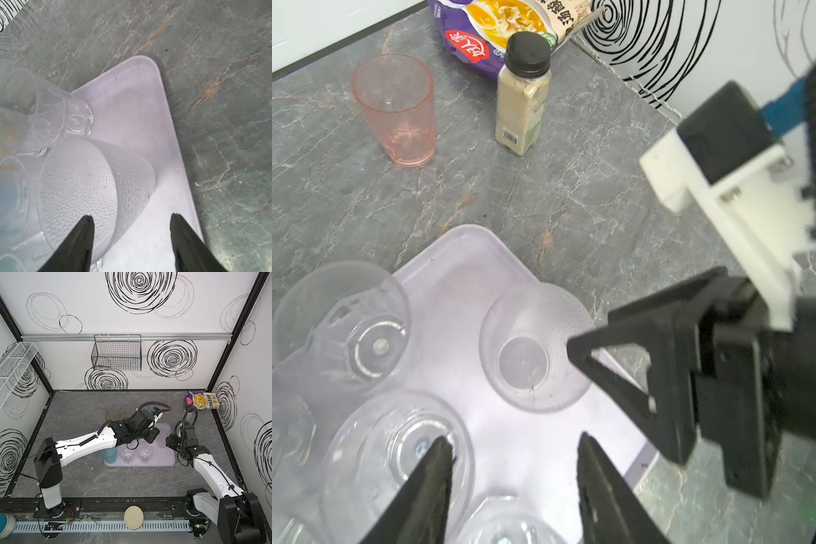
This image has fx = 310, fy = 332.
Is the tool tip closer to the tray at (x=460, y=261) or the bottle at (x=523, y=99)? The tray.
